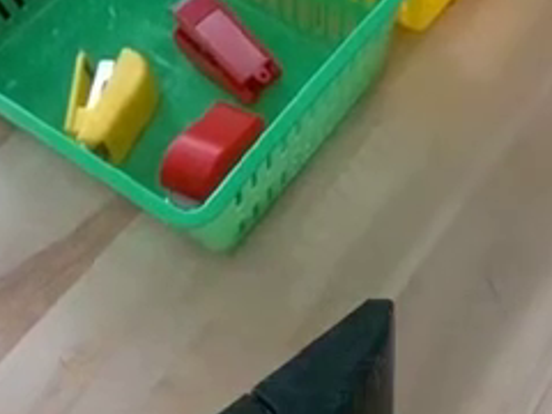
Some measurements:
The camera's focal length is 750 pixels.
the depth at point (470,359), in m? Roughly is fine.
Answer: About 0.23 metres.
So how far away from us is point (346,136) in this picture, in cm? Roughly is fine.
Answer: It's 27 centimetres away.
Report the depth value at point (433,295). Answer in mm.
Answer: Depth: 237 millimetres.
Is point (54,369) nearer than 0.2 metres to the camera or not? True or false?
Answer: false
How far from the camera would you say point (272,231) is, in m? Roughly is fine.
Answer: That's 0.26 metres.
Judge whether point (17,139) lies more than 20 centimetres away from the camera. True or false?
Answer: true
